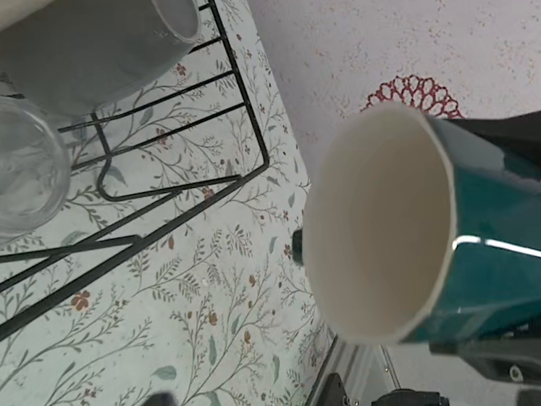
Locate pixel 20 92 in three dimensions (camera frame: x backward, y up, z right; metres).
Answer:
(-0.344, 0.070, -0.158)

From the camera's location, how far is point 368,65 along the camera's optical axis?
28.87 inches

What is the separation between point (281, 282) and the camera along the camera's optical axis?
2.013ft

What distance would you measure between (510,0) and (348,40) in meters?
0.248

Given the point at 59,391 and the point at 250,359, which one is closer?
the point at 59,391

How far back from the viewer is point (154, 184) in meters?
0.459

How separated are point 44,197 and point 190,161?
27.3 cm

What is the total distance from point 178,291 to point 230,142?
0.192m

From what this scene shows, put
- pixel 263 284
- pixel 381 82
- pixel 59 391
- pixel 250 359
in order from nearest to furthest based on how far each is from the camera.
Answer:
pixel 59 391
pixel 250 359
pixel 263 284
pixel 381 82

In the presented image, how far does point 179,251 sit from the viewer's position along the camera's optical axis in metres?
0.466

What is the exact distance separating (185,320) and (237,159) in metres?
0.196

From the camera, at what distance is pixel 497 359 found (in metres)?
0.205

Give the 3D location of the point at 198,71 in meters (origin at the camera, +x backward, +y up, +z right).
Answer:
(-0.563, 0.142, -0.078)

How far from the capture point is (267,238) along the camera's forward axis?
1.990 feet

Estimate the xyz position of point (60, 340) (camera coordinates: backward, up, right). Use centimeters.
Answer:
(-35.3, -7.9, -12.9)

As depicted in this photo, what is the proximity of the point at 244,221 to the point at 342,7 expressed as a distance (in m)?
0.364

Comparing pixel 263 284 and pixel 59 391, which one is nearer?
pixel 59 391

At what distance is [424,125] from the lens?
0.515 ft

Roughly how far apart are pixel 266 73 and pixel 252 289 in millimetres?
305

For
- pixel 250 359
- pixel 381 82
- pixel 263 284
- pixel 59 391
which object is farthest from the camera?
pixel 381 82

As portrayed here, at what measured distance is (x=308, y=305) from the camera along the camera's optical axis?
2.163 ft

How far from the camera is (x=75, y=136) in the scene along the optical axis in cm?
39.7
